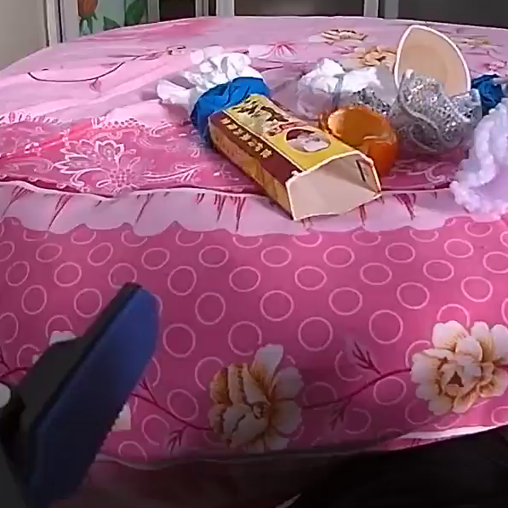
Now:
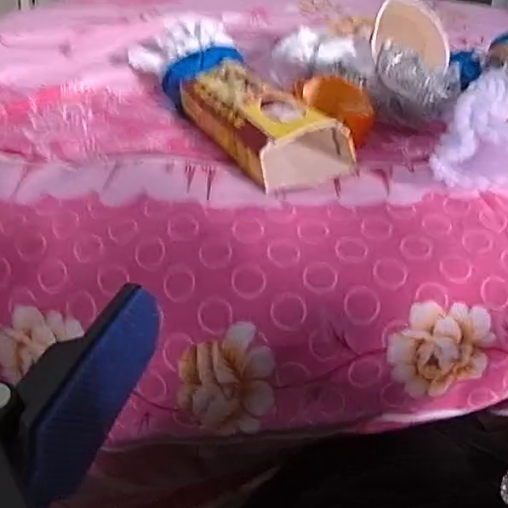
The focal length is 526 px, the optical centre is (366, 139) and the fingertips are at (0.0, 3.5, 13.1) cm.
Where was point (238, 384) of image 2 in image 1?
[267, 404]
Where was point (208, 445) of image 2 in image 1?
[237, 463]
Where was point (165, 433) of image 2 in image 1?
[195, 451]
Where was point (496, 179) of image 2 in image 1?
out of view
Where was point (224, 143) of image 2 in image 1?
[252, 173]
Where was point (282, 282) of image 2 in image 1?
[308, 306]
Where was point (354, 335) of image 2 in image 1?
[378, 355]
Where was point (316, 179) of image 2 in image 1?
[341, 207]
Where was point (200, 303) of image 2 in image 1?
[230, 327]
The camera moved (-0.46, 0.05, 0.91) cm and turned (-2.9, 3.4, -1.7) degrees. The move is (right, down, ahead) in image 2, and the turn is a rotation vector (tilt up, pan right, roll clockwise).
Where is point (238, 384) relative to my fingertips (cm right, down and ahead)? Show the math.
Match in image 1: (267, 404)
Lens distortion: too large to triangulate
Estimated depth ≈ 18.2 cm
Right of the camera ≈ -4.9 cm
Down from the camera ≈ 9.4 cm
Offset = (right, down, depth) − fingertips = (-4.9, 9.4, 18.2) − (0.0, 3.5, 13.1) = (-4.9, 5.9, 5.1) cm
Would the fingertips close on that exact spot? no
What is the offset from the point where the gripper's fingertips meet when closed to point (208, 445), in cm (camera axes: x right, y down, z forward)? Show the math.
Match in image 1: (237, 463)
Lens distortion: too large to triangulate
Estimated depth ≈ 18.1 cm
Right of the camera ≈ -6.4 cm
Down from the camera ≈ 12.5 cm
Offset = (right, down, depth) − fingertips = (-6.4, 12.5, 18.1) − (0.0, 3.5, 13.1) = (-6.4, 9.0, 5.0) cm
Would the fingertips close on that exact spot? no
